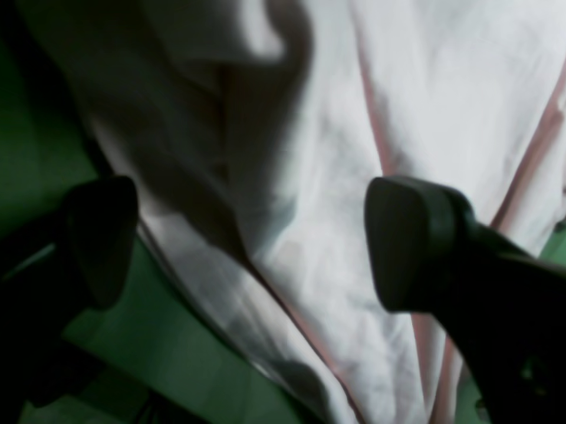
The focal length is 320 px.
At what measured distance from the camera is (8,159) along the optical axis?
0.355 ft

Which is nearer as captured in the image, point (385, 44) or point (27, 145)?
point (27, 145)

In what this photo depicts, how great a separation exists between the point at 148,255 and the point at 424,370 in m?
0.241

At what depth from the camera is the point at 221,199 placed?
0.488 ft

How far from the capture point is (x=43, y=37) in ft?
0.347

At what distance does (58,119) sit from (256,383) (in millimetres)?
178

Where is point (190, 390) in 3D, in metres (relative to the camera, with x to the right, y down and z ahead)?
(-0.053, 0.101, 0.175)

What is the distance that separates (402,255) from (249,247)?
8.3 centimetres

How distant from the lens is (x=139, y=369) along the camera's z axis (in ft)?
0.513

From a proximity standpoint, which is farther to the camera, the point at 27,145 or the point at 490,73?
the point at 490,73

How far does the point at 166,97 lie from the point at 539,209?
1.081 ft

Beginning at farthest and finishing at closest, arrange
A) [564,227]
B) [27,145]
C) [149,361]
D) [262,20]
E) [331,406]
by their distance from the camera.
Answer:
[564,227] > [331,406] > [149,361] > [27,145] > [262,20]

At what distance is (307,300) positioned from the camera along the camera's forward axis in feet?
0.584

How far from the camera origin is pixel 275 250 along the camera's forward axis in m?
0.158

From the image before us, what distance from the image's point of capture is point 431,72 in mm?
206

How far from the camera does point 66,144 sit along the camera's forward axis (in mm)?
117

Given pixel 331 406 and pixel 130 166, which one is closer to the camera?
pixel 130 166

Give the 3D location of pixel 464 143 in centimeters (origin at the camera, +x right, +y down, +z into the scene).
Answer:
(13.1, -5.0, 24.3)

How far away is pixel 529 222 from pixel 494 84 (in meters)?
0.130

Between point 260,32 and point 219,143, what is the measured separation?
5.9 cm

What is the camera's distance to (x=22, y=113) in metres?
0.108

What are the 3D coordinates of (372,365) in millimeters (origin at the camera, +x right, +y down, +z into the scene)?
(61, 107, 227)

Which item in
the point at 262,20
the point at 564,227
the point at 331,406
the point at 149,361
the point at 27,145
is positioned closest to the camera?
the point at 262,20
